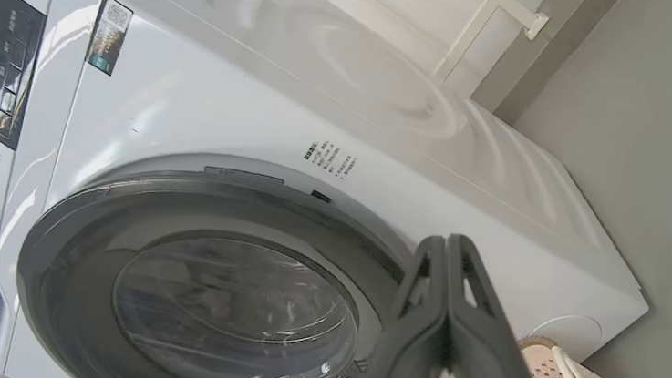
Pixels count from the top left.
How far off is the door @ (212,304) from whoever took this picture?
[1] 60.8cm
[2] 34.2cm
1
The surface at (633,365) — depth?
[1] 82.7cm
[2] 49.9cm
2
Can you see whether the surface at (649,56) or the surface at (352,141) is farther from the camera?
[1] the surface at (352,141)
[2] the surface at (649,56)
2
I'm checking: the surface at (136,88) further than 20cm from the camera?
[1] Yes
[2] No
1
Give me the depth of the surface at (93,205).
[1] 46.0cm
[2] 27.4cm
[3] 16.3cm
1
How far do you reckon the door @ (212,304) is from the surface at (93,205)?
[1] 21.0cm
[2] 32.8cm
1
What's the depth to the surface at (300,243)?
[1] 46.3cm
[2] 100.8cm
1
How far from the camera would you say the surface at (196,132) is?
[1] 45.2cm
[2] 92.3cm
1
